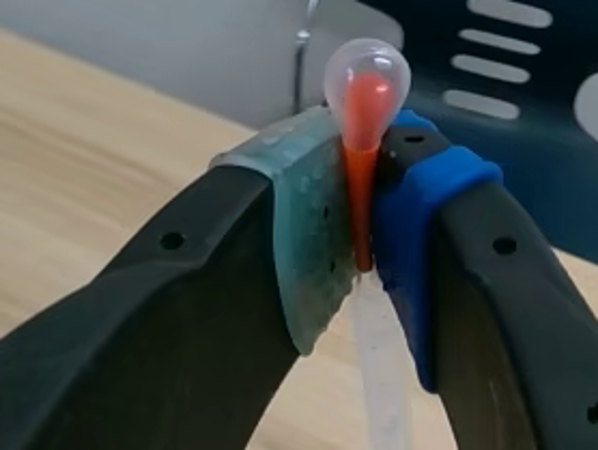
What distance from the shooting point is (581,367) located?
0.069 metres

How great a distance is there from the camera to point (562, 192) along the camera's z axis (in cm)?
107.2

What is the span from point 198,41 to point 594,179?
602mm

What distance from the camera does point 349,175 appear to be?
0.397 ft

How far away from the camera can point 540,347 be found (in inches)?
2.83

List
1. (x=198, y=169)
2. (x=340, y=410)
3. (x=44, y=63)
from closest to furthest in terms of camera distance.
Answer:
(x=340, y=410), (x=198, y=169), (x=44, y=63)

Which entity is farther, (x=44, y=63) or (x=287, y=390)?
(x=44, y=63)

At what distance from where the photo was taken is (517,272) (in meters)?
0.082

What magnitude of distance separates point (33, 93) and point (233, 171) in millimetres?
504

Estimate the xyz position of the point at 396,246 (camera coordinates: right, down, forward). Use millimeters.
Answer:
(13, 3, 110)

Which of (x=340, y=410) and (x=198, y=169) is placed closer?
(x=340, y=410)

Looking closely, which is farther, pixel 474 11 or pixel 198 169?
pixel 474 11

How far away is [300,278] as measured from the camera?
0.112m

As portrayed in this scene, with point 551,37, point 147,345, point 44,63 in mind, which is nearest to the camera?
point 147,345

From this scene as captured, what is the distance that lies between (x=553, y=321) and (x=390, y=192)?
4.0 centimetres

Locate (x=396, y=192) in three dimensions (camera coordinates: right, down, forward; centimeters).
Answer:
(1.3, -0.4, 10.9)

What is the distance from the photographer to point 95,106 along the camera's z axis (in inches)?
22.52

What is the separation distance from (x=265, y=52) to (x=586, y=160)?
1.641ft

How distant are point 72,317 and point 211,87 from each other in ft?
4.100

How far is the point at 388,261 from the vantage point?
0.377 feet

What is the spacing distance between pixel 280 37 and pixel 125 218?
816 mm

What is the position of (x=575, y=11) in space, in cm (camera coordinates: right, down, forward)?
(36.2, -27.9, 105.0)

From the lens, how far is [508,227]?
91 mm
